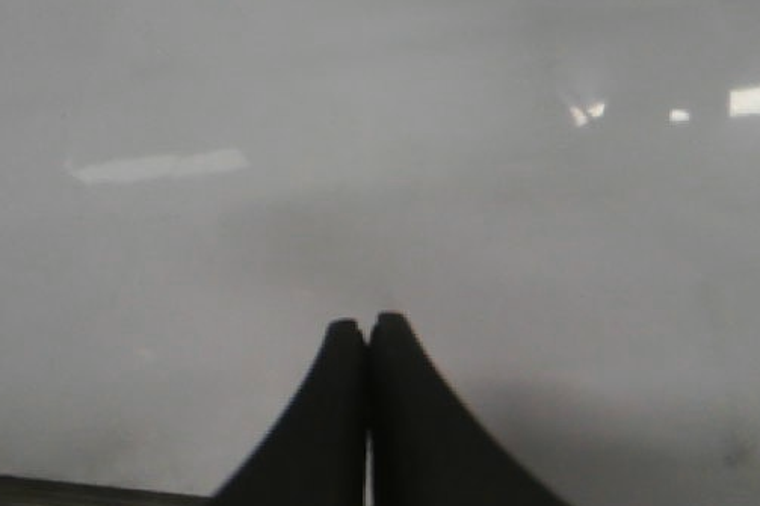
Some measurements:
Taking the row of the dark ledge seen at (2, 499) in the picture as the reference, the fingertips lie above it.
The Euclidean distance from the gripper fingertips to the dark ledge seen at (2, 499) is 206 mm.
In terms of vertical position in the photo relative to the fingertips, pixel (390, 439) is further down.
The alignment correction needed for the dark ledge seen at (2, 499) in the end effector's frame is 126 mm to the left and 125 mm down.
